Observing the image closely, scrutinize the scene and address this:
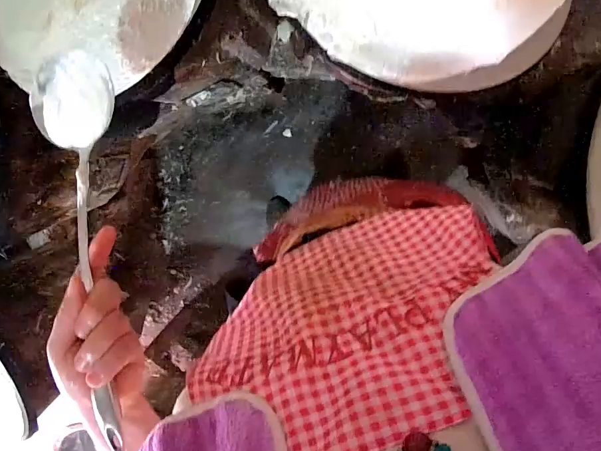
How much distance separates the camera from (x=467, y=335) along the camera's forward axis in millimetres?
209

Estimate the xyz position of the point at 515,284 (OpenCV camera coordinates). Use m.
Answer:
(0.125, 0.036, 0.215)

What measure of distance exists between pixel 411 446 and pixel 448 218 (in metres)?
0.174

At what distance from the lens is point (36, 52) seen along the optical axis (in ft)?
1.457

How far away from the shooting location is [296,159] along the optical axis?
1307mm

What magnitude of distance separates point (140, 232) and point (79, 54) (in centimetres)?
102.1

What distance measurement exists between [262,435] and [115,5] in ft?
1.617

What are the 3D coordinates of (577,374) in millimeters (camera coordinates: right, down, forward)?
(124, 71, 145)

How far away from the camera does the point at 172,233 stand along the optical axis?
4.509 feet

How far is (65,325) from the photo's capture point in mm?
270

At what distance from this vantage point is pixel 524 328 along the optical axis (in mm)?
192

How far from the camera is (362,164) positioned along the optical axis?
4.259 ft

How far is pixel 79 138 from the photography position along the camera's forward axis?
348 mm

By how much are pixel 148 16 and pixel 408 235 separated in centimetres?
39.1

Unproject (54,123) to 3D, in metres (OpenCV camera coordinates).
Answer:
(-0.246, -0.096, 0.345)

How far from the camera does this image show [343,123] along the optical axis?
4.133ft
